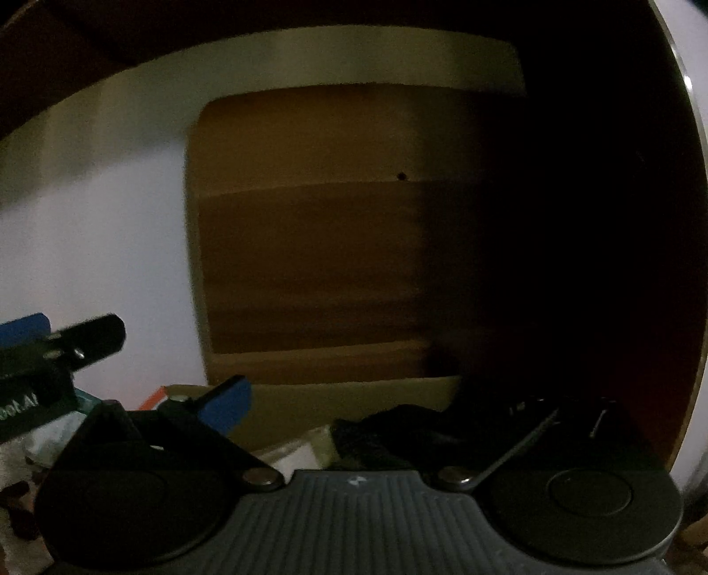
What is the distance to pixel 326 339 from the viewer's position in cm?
25.0

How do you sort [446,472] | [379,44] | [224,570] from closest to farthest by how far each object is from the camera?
[224,570]
[446,472]
[379,44]

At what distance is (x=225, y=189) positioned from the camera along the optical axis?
22.7 cm

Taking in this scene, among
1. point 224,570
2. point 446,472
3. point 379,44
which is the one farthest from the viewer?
point 379,44

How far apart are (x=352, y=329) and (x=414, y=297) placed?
5.2 cm

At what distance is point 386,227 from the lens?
23.8cm

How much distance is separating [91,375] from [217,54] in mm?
331

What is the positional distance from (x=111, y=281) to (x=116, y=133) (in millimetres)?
141

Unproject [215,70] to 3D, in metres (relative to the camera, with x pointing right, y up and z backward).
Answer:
(-0.126, 0.193, -0.213)

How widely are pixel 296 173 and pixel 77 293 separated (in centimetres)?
24.9

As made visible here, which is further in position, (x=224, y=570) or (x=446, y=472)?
(x=446, y=472)

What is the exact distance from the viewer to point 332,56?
0.699ft

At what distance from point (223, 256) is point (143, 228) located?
85 millimetres

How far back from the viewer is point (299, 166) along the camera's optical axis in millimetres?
228

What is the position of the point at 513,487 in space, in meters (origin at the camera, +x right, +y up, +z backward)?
(0.028, -0.035, -0.050)

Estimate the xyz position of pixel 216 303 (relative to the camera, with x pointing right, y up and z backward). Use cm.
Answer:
(-11.5, -0.3, -24.2)

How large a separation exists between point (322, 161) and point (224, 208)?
0.081m

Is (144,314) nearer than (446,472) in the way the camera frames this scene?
No

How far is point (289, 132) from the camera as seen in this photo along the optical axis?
0.223m

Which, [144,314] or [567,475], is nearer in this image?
[567,475]

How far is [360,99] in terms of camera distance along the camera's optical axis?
221mm

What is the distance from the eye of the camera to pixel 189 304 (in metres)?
0.242

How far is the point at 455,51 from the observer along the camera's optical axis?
0.708 feet
